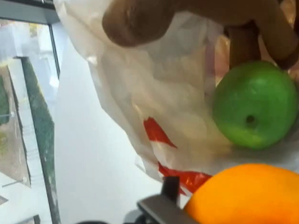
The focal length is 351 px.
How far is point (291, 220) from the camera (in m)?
0.131
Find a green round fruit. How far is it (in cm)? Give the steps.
Position in the image: (256, 106)
Edges: (229, 139), (281, 70)
Apparent size = √((281 - 229)² + (139 - 70)²) = 86 px
Real size ≈ 7.5 cm
Distance from the camera = focal length · real size / apparent size = 351 · 7.5 / 86 = 30.6 cm
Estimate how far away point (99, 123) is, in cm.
47.8
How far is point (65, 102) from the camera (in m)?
0.500
